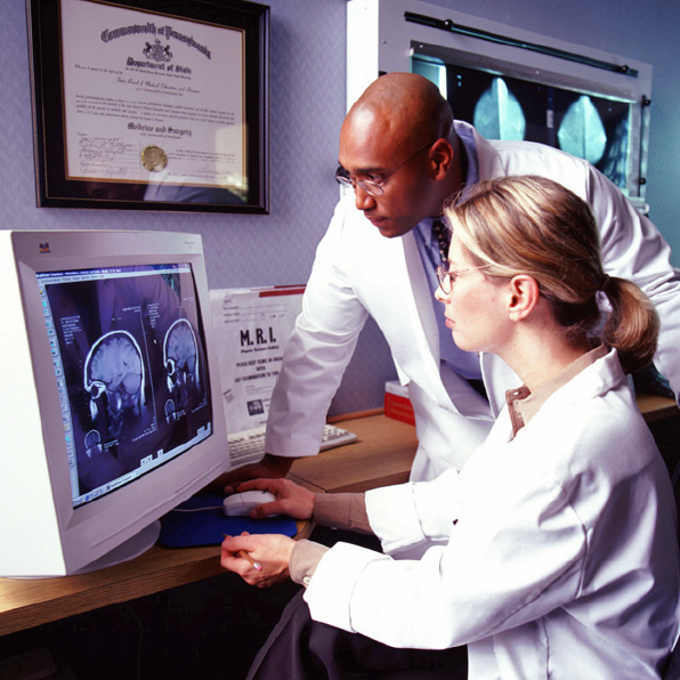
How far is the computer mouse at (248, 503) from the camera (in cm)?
132.2
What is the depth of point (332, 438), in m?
1.820
